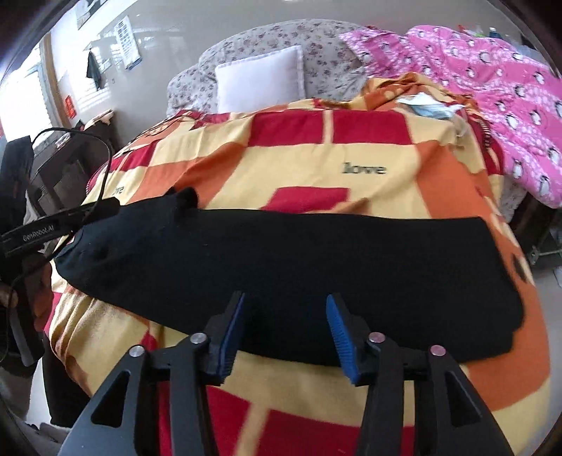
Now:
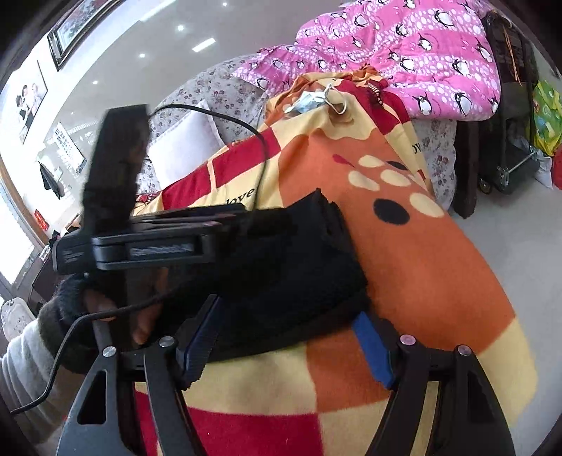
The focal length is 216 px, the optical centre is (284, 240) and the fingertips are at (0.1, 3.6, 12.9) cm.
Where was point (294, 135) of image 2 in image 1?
[431, 138]
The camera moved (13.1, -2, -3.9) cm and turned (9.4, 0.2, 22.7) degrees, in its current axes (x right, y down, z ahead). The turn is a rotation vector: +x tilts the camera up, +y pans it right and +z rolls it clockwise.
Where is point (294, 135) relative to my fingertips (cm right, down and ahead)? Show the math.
Match in image 1: (431, 138)
Lens distortion: too large to triangulate
Estimated depth ≈ 30.5 cm
Right of the camera ≈ 1.5 cm
Down from the camera ≈ -16.2 cm
From the fingertips = (right, down, depth) - fingertips = (1.5, -16.2, 30.5) - (0.1, 3.6, 12.9) = (1.4, -19.8, 17.6) cm
Between the fingers? no
